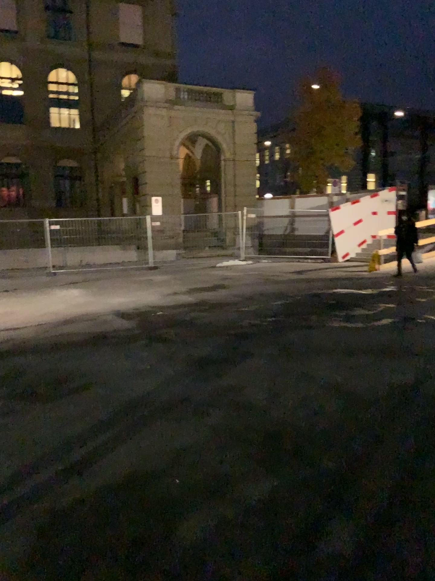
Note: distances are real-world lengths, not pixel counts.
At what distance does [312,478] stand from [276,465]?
26 centimetres

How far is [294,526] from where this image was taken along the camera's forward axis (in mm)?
2336

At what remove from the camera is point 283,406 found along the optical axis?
12.7 feet

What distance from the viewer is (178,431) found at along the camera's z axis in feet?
11.5

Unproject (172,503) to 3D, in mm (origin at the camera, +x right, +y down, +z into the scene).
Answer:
(-240, 1185, 2602)

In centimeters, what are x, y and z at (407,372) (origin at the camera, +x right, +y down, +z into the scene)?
(178, 82, 448)

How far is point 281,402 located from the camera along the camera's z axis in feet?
13.0

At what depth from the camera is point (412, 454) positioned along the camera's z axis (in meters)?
3.01

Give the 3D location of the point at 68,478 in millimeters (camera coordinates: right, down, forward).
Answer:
(-898, 1175, 2910)

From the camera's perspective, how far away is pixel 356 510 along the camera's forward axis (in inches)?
96.8

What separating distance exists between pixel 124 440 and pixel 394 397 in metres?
2.17

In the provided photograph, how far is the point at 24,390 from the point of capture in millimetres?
4480

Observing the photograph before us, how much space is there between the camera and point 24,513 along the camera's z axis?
8.46 feet

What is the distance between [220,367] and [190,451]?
1.78 metres

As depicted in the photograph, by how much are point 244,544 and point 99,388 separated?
2548mm

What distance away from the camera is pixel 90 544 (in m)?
2.30
